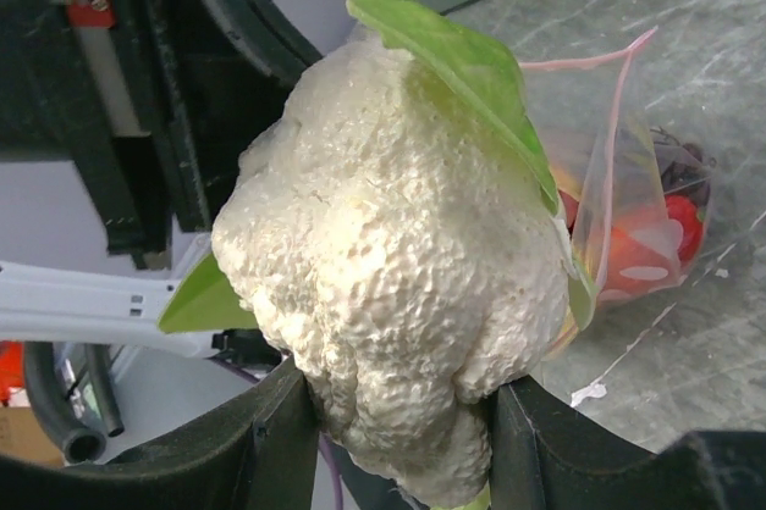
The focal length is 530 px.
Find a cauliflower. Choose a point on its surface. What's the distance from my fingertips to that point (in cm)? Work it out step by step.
Where the fingertips would meet: pixel (409, 357), depth: about 14.9 cm
Cauliflower: pixel (389, 250), depth: about 10.0 cm
Forward = object depth - fingertip depth = 10.0 - 14.9 = -4.9 cm
Right of the fingertips: about -0.2 cm
Down from the fingertips: about -2.6 cm
Total distance = sqrt(forward^2 + right^2 + down^2) = sqrt((-4.9)^2 + (-0.2)^2 + (-2.6)^2) = 5.6 cm
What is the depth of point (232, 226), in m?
0.118
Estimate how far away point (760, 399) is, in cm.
35.4
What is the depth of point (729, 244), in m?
0.380
